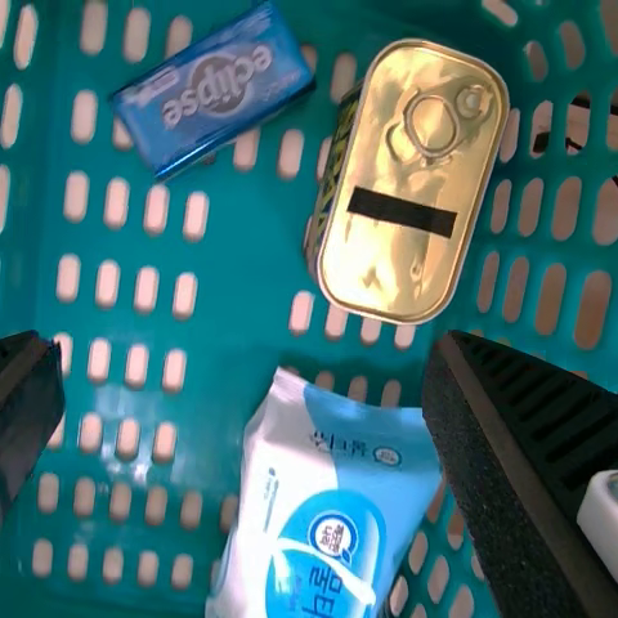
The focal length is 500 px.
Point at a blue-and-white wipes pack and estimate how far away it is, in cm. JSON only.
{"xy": [339, 473], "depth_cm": 20.7}
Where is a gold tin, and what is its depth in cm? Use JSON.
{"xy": [420, 128], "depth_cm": 18.6}
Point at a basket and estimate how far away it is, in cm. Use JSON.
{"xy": [16, 211], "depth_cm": 20.5}
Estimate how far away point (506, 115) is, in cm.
18.7
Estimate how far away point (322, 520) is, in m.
0.206
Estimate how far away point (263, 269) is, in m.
0.239
